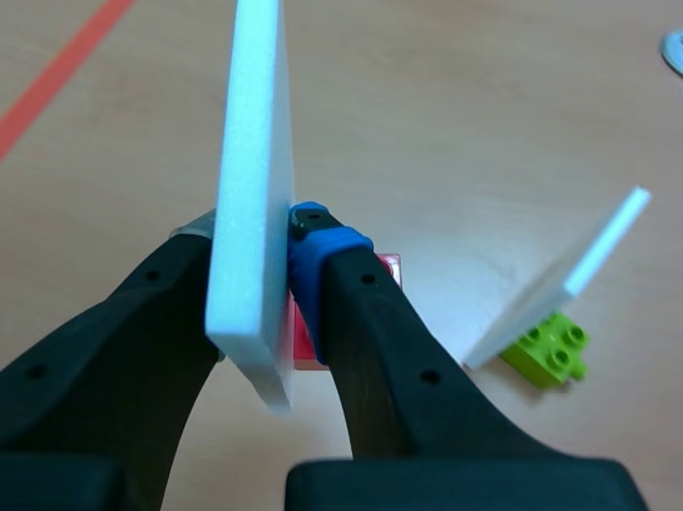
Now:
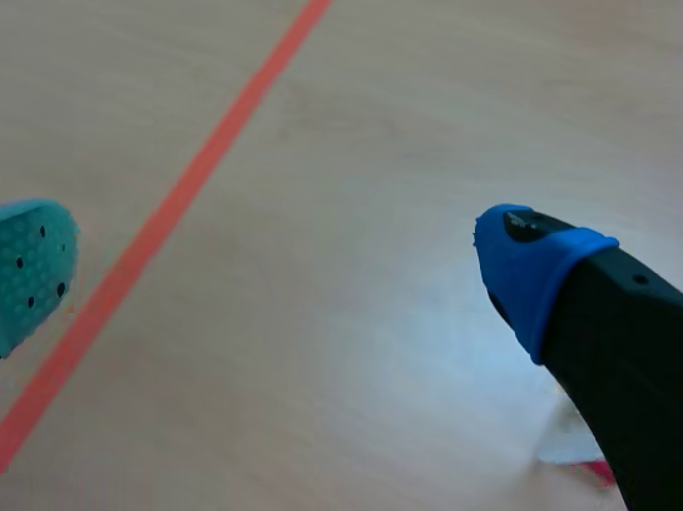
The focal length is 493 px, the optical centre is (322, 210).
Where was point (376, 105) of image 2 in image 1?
[207, 81]
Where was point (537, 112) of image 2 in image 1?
[386, 80]
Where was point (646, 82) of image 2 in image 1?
[495, 47]
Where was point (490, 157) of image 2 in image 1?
[336, 130]
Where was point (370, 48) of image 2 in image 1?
[202, 19]
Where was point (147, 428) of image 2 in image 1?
out of view
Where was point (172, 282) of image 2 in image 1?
out of view
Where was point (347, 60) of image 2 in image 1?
[175, 33]
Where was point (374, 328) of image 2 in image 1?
hidden
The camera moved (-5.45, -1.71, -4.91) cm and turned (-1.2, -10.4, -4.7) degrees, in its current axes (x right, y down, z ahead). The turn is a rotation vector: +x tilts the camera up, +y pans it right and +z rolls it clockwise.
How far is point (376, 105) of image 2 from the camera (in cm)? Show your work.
Same point in image 1: (207, 81)
Lens distortion: small
Corrected for the turn = (207, 81) rotated by (1.2, 10.4, 4.7) degrees = (309, 68)
Parallax in x = 309 - 376 = -67 px
Pixels from centre = 309 - 322 = -13 px
Depth = (focal length * move right - pixels from centre * move ahead) / parallax = (493 * (-5.45) - (-13) * (-4.91)) / (-67) = (-2686.85 - 63.83) / (-67) = -2750.68 / (-67) = 41.1 cm
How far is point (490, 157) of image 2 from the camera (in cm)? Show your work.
Same point in image 1: (336, 130)
Lens distortion: small
Corrected for the turn = (336, 130) rotated by (1.2, 10.4, 4.7) degrees = (434, 123)
Parallax in x = 434 - 490 = -56 px
Pixels from centre = 434 - 322 = 112 px
Depth = (focal length * move right - pixels from centre * move ahead) / parallax = (493 * (-5.45) - 112 * (-4.91)) / (-56) = (-2686.85 - (-549.92)) / (-56) = -2136.93 / (-56) = 38.2 cm
